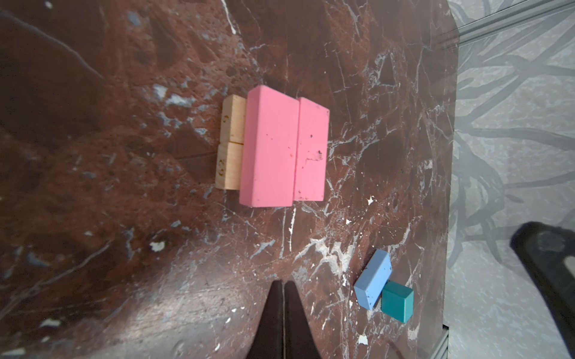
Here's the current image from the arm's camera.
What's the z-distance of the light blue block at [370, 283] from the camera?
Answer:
22.0 cm
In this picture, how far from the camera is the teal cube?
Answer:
25.6 cm
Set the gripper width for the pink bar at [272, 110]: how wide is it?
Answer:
3.1 cm
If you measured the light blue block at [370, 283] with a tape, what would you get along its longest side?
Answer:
6.5 cm
